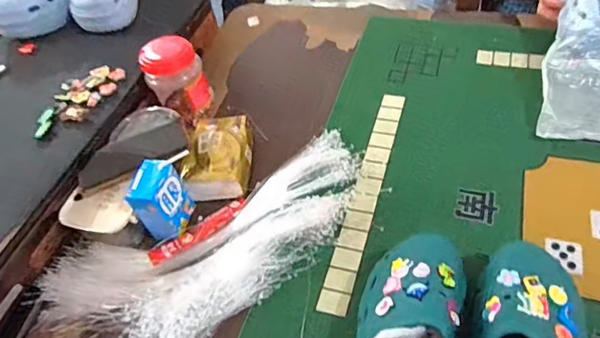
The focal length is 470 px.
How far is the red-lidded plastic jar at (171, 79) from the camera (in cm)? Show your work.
Edge pixels: (153, 39), (200, 117)
Real span ~ 15.9 cm
Apparent span = sqrt((200 - 153)**2 + (117 - 39)**2) = 91 px
Distance = focal length * real span / apparent span = 470 * 15.9 / 91 = 82.1 cm
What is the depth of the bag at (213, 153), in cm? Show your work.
Edge pixels: (217, 117), (217, 201)
Real span ~ 13.2 cm
Apparent span = 201 - 117 = 84 px
Distance = focal length * real span / apparent span = 470 * 13.2 / 84 = 73.9 cm
